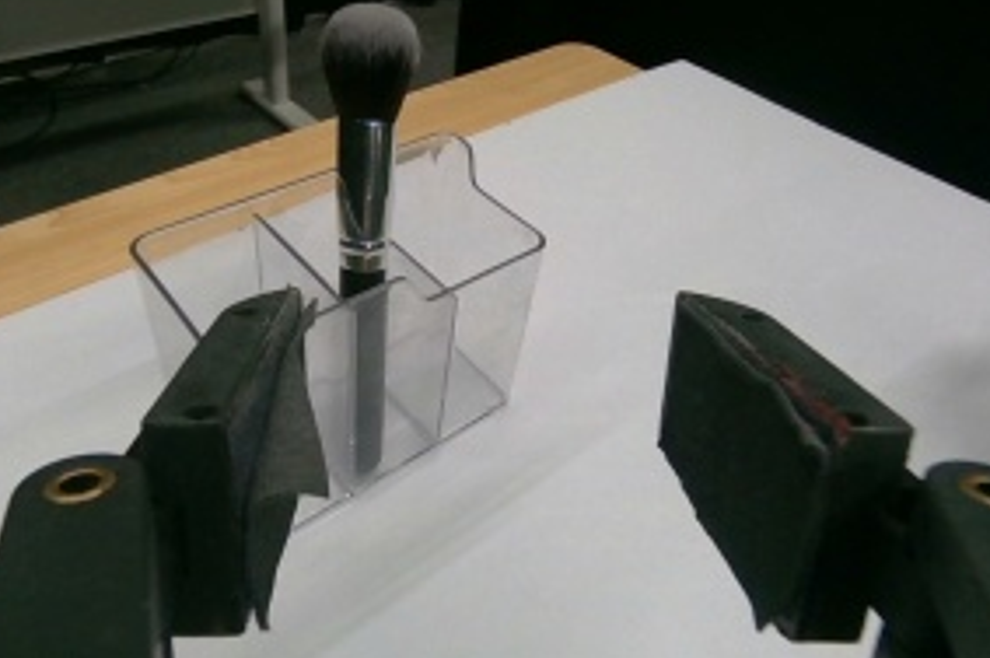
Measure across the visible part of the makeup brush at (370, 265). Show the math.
Actual size ≈ 16.0 cm
Opposite edges: (370, 5), (370, 470)
Size in pixels = 470 - 5 = 465 px
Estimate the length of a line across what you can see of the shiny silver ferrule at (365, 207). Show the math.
Actual size ≈ 5.0 cm
Opposite edges: (365, 120), (365, 271)
Size in pixels = 271 - 120 = 151 px
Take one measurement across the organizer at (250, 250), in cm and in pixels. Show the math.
Actual size ≈ 11.0 cm
Opposite edges: (311, 180), (406, 458)
Size in pixels = sqrt((406 - 311)^2 + (458 - 180)^2) = 294 px
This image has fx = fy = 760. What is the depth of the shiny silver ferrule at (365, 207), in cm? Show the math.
Distance = focal length * actual size / size in pixels = 760 * 5.0 / 151 = 25.2 cm
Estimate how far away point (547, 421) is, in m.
0.320
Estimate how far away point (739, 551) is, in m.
0.084
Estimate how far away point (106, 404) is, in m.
0.312
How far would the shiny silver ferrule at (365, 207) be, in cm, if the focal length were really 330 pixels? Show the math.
Distance = focal length * actual size / size in pixels = 330 * 5.0 / 151 = 10.9 cm
